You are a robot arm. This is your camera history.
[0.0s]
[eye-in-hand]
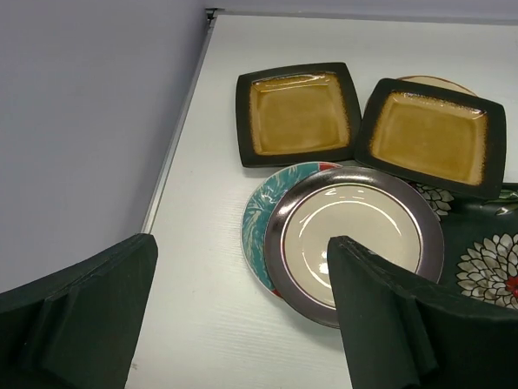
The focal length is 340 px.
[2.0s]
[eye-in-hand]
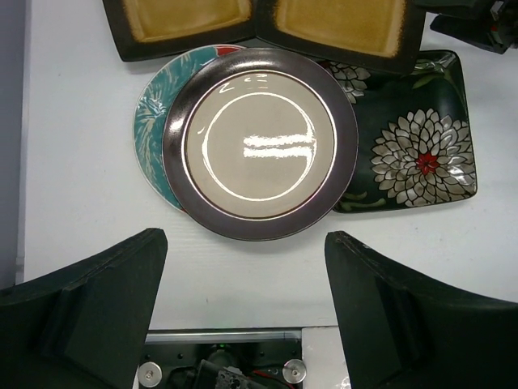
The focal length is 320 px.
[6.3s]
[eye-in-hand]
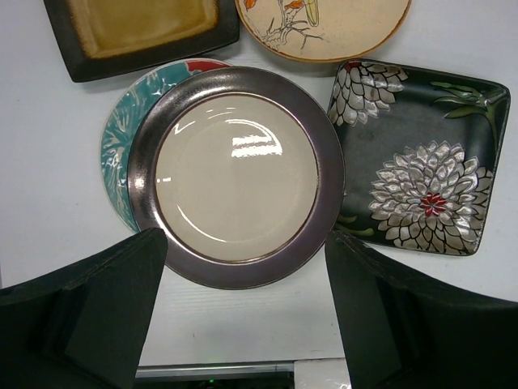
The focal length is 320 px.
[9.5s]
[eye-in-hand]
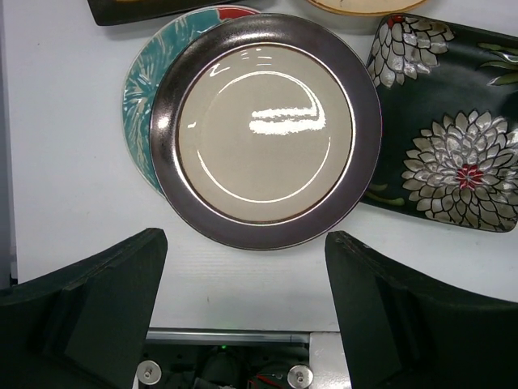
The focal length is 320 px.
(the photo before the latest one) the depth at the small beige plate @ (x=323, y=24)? 34.8 centimetres
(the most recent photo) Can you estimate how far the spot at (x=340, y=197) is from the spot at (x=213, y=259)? 16.0 centimetres
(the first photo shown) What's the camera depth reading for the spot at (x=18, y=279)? 34.7 centimetres
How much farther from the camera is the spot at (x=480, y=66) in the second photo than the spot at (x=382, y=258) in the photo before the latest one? 31.1 centimetres
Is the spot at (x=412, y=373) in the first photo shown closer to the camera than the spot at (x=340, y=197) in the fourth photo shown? yes
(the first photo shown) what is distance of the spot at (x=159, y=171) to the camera 57.4 centimetres
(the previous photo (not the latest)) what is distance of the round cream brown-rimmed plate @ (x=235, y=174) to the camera 33.9 centimetres
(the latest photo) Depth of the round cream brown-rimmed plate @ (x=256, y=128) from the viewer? 31.9 centimetres
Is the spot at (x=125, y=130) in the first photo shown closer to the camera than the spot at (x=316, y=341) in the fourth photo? no
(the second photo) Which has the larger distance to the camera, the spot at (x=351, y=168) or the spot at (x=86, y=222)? the spot at (x=86, y=222)
